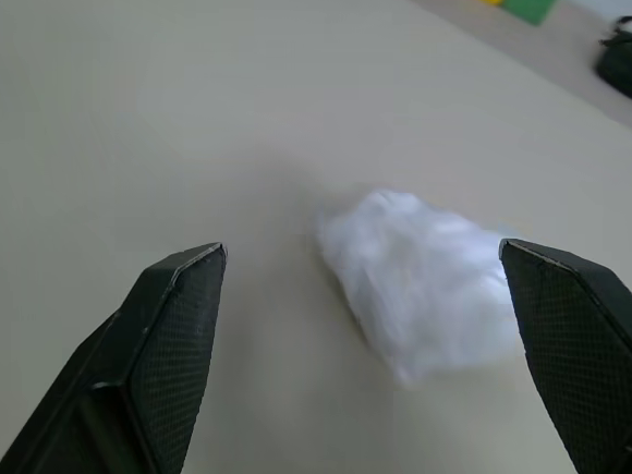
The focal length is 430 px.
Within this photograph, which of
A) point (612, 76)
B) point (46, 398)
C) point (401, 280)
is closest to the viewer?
point (46, 398)

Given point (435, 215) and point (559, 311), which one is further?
point (435, 215)

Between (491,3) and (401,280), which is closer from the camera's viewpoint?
(401,280)

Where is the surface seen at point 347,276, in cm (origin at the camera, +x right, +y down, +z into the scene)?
(1.1, 1.3, 14.5)

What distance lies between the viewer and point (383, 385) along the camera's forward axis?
0.451 ft

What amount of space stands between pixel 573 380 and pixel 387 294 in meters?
0.069

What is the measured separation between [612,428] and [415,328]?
0.239 ft

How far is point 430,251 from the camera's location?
0.144 metres

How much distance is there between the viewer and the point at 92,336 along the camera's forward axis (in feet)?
0.207

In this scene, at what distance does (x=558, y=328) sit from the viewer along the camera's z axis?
0.076 m

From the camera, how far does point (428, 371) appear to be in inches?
5.31

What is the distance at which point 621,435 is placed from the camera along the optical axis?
0.198 feet

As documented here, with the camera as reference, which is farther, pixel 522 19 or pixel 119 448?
pixel 522 19

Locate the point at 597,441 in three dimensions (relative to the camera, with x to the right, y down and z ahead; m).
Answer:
(0.043, 0.031, 0.065)

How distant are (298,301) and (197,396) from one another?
2.89 inches

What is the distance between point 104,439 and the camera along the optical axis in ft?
0.186

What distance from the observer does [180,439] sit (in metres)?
0.072

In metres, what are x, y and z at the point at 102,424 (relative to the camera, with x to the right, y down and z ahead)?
(-0.028, 0.025, 0.057)

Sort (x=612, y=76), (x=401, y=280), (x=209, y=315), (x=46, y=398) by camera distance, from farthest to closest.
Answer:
(x=612, y=76) > (x=401, y=280) > (x=209, y=315) > (x=46, y=398)

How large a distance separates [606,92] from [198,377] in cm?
41.6

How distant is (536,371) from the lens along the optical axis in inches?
3.30

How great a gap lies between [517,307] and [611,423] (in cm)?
3.3
